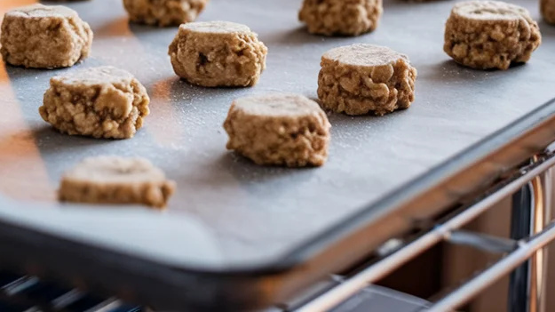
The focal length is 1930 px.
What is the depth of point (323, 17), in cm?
103.5
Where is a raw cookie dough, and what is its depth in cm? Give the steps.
Pixel: (115, 182)
Edges: (62, 180), (175, 184)
Apparent size = √((175 - 62)² + (184 - 180)²) = 113 px
Real size ≈ 4.7 cm
Distance = focal length · real size / apparent size = 1930 · 4.7 / 113 = 80.3 cm
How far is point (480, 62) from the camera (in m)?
0.98
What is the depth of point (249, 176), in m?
0.86
